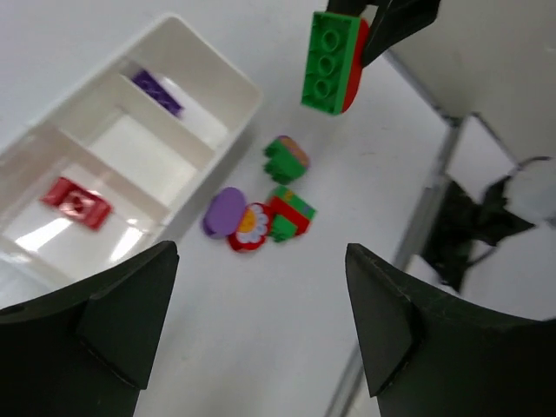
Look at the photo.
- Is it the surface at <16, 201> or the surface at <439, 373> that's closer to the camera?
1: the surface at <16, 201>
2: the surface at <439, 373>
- 2
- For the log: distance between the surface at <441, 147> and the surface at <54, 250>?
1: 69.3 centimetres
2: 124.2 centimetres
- 1
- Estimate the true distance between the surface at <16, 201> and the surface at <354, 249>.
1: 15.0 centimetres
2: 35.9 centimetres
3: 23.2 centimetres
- 2
